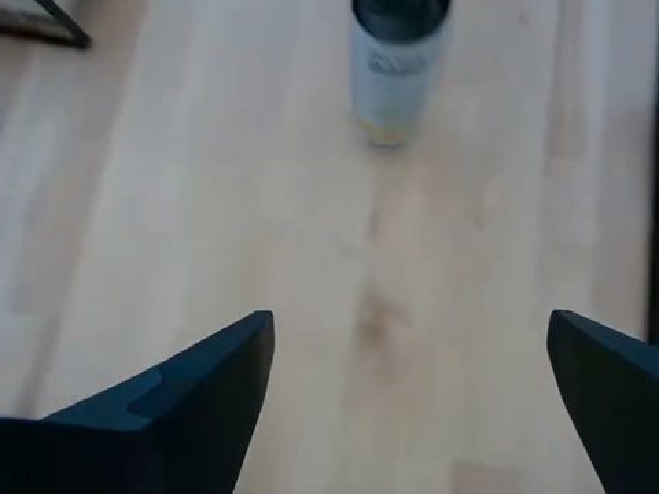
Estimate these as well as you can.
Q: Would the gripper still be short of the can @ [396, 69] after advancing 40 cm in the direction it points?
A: nope
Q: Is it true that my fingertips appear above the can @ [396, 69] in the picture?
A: nope
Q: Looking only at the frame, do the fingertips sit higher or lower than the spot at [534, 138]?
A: lower
